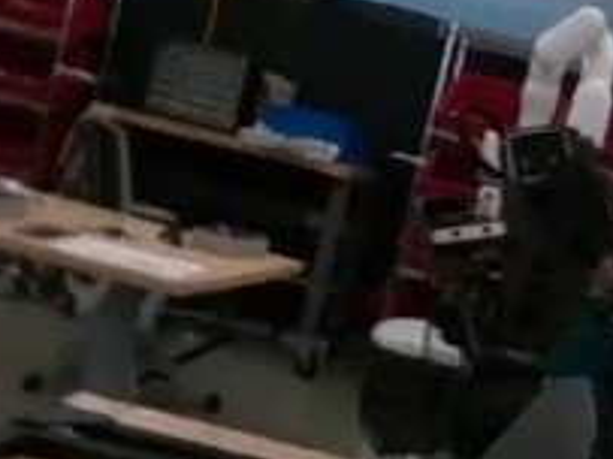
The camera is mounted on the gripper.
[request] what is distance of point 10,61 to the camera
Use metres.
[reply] 5.11
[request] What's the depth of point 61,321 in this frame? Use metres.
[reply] 4.76
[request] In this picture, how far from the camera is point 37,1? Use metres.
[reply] 5.08
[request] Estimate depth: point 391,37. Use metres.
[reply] 4.61
